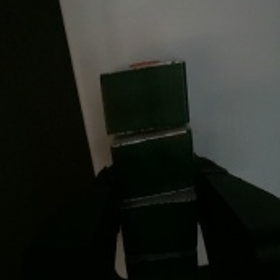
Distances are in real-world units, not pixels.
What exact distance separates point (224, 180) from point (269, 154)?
0.082m

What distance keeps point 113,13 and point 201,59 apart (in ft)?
0.194

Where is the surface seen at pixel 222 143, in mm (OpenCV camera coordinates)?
(56, 2, 170)

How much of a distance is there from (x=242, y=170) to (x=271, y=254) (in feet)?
0.355

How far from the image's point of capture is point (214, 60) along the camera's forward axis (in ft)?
0.527

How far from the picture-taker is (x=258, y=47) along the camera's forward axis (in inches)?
6.21

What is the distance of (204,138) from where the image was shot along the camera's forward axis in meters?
0.171

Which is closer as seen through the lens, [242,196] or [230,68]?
[242,196]

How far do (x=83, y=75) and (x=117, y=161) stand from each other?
0.073 m

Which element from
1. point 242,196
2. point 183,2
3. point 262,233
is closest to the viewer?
point 262,233

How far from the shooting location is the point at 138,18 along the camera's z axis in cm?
15.9

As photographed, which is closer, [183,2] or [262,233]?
[262,233]

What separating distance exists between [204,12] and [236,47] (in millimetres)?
27

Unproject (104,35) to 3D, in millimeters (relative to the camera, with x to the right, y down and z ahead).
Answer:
(-23, -50, 162)

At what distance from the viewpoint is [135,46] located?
6.38 inches

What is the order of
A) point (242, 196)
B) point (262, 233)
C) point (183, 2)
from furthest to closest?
1. point (183, 2)
2. point (242, 196)
3. point (262, 233)

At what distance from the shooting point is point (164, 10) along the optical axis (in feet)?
0.513

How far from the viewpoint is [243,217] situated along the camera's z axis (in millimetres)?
81

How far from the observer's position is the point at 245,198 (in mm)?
92

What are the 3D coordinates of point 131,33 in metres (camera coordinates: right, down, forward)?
(-0.005, -0.051, 0.161)

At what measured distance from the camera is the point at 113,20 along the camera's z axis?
0.526 ft

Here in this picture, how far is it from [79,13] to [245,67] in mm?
108

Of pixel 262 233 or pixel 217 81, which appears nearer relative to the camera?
pixel 262 233
